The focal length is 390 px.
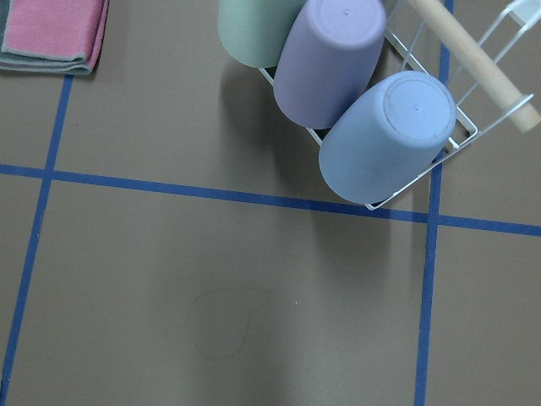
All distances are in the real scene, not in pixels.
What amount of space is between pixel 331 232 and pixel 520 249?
0.183 m

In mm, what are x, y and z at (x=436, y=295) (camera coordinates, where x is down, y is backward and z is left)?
(91, -377, -161)

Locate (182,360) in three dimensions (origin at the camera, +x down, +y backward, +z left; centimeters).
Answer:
(15.5, -38.1, 8.6)

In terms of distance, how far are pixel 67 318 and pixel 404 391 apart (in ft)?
1.107

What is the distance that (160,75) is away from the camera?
0.422 metres

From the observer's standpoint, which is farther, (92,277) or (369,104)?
(92,277)

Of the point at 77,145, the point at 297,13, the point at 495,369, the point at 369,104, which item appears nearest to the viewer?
the point at 369,104

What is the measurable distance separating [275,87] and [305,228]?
0.141m

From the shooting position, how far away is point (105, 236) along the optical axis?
40.1cm

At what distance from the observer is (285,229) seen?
1.290 ft

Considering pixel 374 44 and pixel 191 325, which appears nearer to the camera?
pixel 374 44

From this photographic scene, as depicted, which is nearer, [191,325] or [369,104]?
[369,104]

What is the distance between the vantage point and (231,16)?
1.012ft

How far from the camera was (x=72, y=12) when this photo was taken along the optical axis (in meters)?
0.422

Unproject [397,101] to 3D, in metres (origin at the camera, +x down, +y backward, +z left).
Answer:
(-0.061, -0.240, -0.078)

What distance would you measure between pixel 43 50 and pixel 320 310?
401mm

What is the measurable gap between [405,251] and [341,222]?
0.068 metres

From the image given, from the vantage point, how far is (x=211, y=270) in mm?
391

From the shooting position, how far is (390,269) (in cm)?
38.3

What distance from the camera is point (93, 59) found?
0.416 meters

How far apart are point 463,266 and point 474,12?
27.0 centimetres

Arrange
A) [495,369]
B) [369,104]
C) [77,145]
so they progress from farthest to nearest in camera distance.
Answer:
[77,145] → [495,369] → [369,104]

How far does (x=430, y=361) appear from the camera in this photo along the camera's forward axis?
14.54 inches
